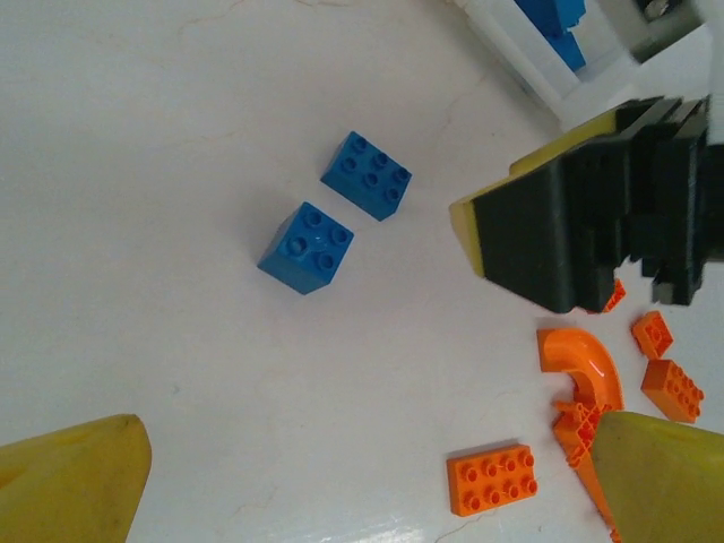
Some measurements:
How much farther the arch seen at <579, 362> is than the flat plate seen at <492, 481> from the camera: 5.3 cm.
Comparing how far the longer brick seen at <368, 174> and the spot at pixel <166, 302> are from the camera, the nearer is the spot at pixel <166, 302>.
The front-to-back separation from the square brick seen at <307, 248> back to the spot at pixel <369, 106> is 8.6 cm.
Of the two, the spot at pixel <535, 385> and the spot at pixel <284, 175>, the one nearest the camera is the spot at pixel <284, 175>.
